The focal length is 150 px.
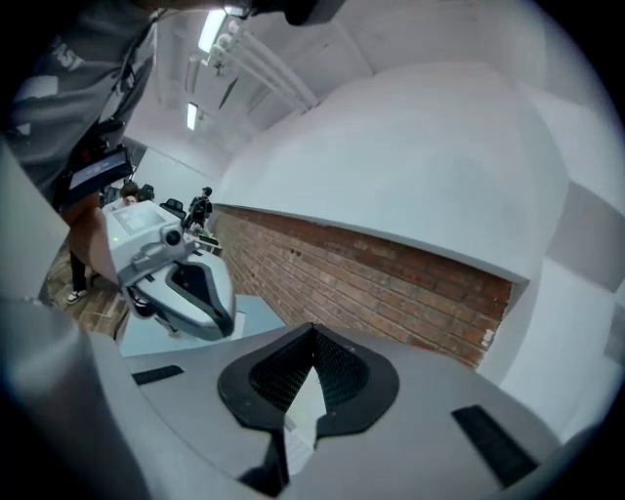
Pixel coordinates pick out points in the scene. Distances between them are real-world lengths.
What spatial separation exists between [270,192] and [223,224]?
1.78 meters

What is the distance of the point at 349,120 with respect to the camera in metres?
0.80

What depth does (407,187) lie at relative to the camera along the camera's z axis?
484 millimetres

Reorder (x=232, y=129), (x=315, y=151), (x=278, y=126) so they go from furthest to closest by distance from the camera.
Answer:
(x=232, y=129), (x=278, y=126), (x=315, y=151)

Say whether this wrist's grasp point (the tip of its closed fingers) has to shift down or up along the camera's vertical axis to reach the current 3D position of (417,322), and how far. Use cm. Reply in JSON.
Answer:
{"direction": "down", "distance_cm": 20.9}

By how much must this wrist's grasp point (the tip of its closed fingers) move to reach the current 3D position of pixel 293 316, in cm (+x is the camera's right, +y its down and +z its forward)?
(-12.0, 32.9, 74.3)

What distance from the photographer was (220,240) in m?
2.24

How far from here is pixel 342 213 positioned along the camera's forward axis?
2.145 feet

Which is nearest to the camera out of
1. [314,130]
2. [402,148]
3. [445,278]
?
[445,278]

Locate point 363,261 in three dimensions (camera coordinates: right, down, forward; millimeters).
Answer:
(231, 36, 675)

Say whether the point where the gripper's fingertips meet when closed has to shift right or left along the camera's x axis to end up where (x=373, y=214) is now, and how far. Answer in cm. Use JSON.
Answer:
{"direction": "right", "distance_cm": 24.1}

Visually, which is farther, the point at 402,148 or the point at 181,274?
the point at 402,148

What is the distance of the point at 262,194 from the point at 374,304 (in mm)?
1270

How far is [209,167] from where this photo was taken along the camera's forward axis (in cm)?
301.2

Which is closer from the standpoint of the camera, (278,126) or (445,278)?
(445,278)

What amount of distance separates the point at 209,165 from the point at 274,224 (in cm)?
353.7

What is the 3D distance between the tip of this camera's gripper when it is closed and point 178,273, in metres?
0.14

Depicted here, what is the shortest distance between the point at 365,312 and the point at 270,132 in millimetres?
2683

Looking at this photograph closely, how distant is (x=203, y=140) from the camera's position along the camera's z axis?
254.4 cm

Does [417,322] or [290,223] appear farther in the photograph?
[290,223]

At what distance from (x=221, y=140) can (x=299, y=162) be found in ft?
10.83

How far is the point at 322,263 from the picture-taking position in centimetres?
82.0

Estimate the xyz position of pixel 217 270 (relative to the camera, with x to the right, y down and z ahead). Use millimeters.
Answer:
(-98, 16, 133)

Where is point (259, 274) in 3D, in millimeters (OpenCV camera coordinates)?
(-463, 179, 1194)

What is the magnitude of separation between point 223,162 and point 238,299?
4.02 metres

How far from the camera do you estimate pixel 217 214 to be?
306.0 centimetres

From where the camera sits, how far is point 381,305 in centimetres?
57.4
